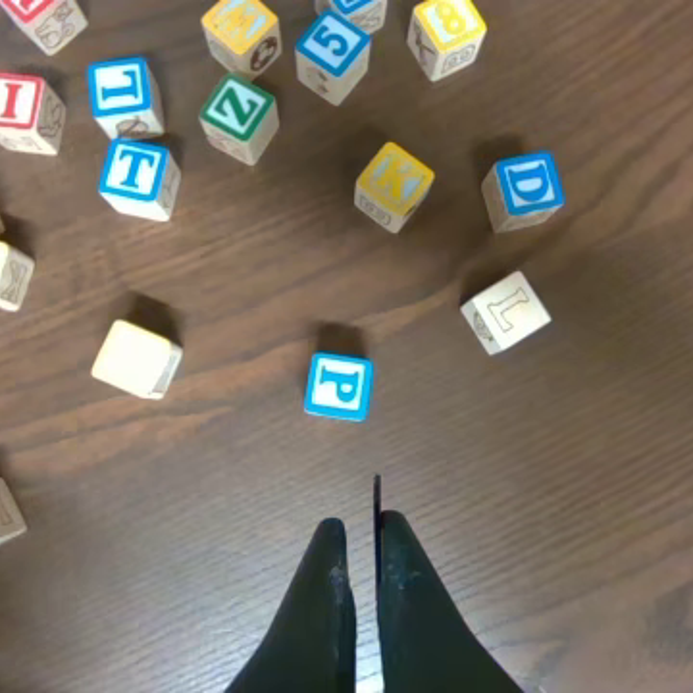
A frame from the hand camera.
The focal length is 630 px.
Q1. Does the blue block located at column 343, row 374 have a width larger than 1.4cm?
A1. Yes.

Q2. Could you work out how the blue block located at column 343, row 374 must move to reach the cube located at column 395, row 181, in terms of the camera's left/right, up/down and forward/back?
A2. 2.7cm to the right, 9.9cm up, 1.5cm forward.

